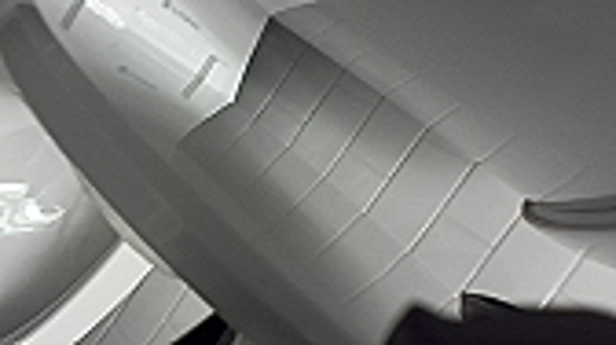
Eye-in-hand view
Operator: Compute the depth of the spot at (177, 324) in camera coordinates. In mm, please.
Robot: approx. 562 millimetres
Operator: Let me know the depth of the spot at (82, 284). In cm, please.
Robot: approx. 45.0 centimetres
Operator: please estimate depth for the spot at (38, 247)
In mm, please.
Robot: approx. 430 millimetres
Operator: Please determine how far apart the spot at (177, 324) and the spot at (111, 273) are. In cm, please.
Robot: approx. 16.6 centimetres
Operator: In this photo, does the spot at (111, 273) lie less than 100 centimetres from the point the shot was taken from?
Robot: yep
